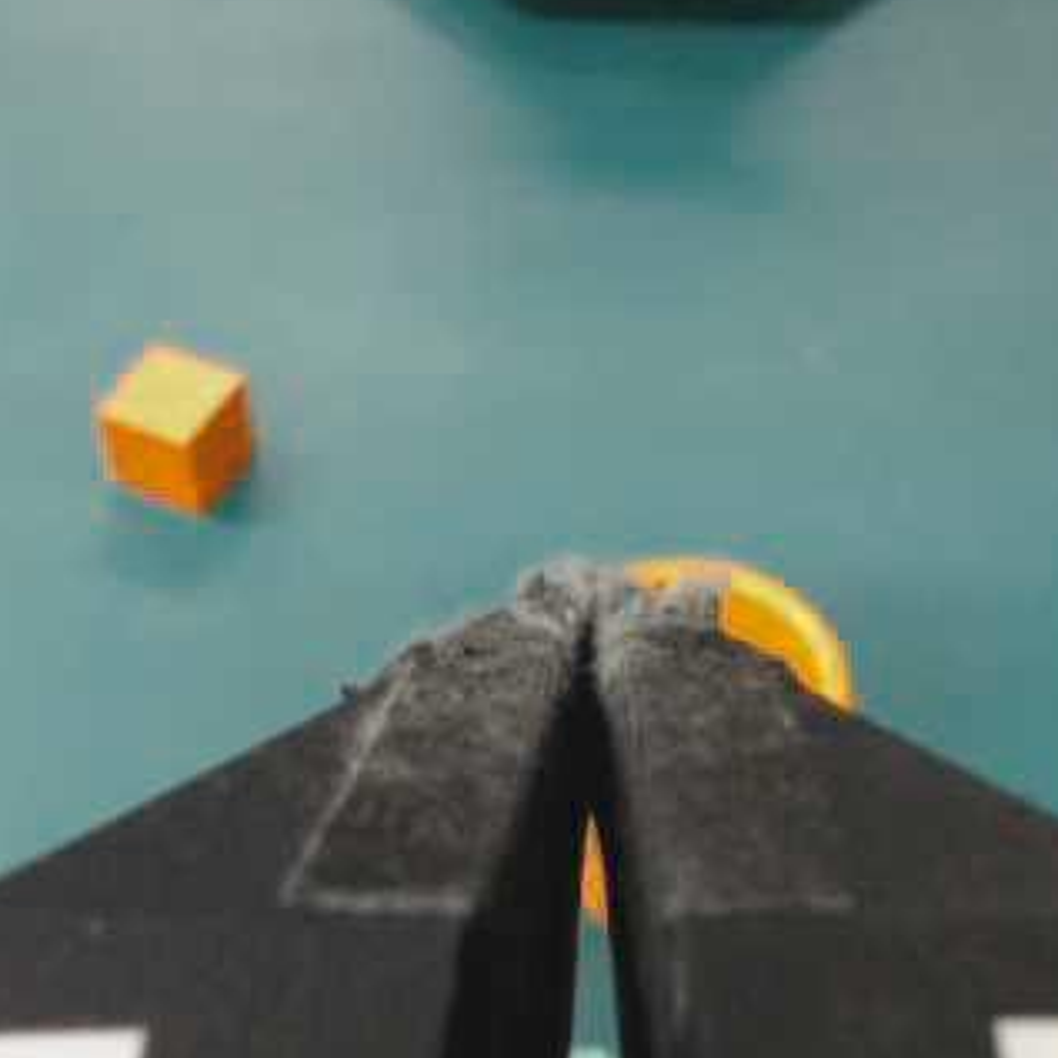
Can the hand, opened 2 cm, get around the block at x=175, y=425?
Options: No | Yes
No
